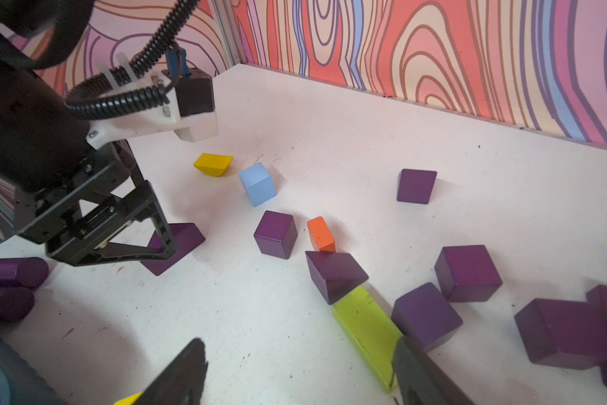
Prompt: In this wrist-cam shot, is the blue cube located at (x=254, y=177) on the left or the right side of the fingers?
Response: Relative to the end effector, the blue cube located at (x=254, y=177) falls on the left.

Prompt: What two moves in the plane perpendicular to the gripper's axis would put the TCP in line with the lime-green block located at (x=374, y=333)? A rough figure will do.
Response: The alignment correction needed for the lime-green block located at (x=374, y=333) in the gripper frame is 5 cm to the right and 6 cm down.

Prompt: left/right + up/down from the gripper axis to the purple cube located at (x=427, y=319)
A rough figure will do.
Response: The in-plane displacement from the gripper axis to the purple cube located at (x=427, y=319) amounts to 8 cm to the right and 5 cm down.

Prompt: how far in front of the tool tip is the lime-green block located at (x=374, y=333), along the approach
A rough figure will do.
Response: For the fingertips to be even with the lime-green block located at (x=374, y=333), the arm must advance 6 cm.

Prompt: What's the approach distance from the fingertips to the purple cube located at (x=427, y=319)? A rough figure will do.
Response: Moving straight along its axis, the tool tip reaches the level of the purple cube located at (x=427, y=319) after 5 cm.

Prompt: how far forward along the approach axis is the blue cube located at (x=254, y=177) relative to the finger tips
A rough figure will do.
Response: The axial distance from the jaws to the blue cube located at (x=254, y=177) is 21 cm.

